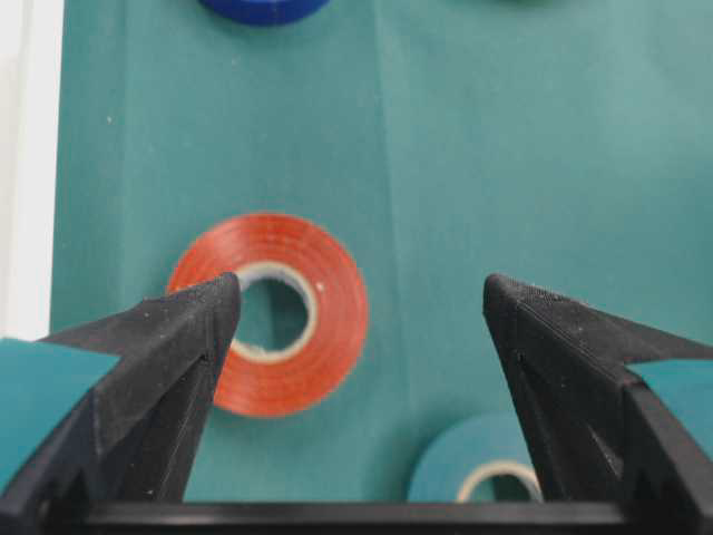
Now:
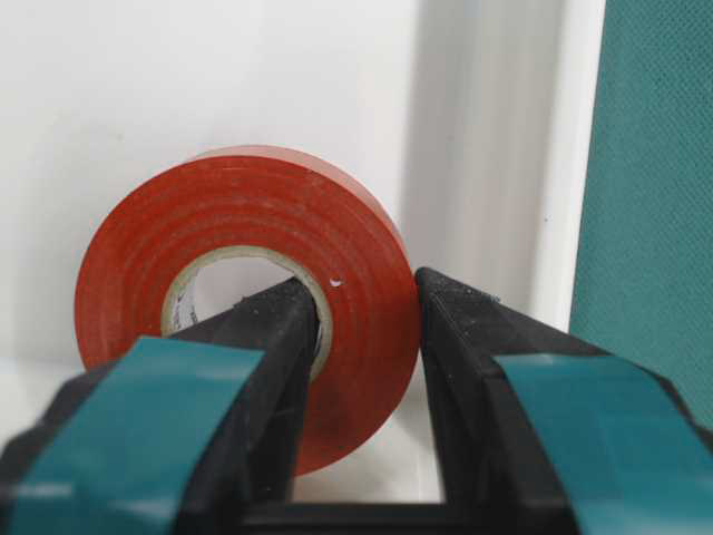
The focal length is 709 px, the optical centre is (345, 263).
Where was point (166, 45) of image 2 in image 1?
out of view
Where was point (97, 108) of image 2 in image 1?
out of view
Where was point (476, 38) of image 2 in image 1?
[18, 132]
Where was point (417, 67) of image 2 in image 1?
out of view
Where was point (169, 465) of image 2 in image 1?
on the gripper
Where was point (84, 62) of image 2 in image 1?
out of view
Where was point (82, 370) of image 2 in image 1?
on the gripper
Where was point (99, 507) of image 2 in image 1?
on the gripper
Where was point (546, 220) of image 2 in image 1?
[22, 215]
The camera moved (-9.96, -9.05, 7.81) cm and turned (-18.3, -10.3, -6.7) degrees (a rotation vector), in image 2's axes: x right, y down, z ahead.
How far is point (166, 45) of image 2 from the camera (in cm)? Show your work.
In image 1: out of view, so can't triangulate
Estimated depth ≈ 18.9 cm
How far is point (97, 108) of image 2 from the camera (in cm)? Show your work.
In image 1: out of view, so can't triangulate
Estimated depth ≈ 19.1 cm
